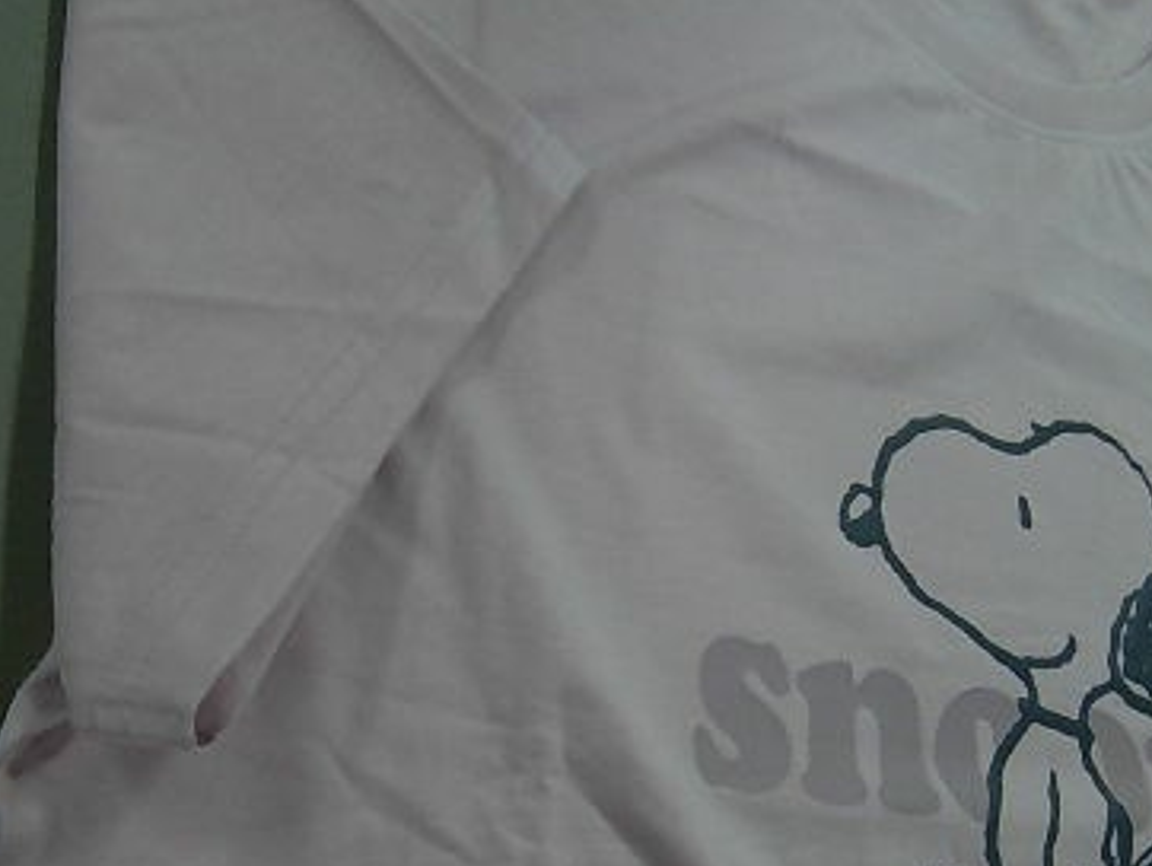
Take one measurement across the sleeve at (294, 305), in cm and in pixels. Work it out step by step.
Physical span ≈ 9.1 cm
Opposite edges: (58, 302), (485, 309)
Span in pixels = √((485 − 58)² + (309 − 302)²) = 427 px
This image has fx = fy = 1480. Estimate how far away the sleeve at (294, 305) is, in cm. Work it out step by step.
Distance from the camera = focal length × physical span ÷ span in pixels = 1480 × 9.1 ÷ 427 = 31.5 cm
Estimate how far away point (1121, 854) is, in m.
0.37
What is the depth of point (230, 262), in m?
0.30
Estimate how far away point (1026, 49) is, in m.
0.43
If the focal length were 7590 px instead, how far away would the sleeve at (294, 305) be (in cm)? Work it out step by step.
Distance from the camera = focal length × physical span ÷ span in pixels = 7590 × 9.1 ÷ 427 = 161.8 cm
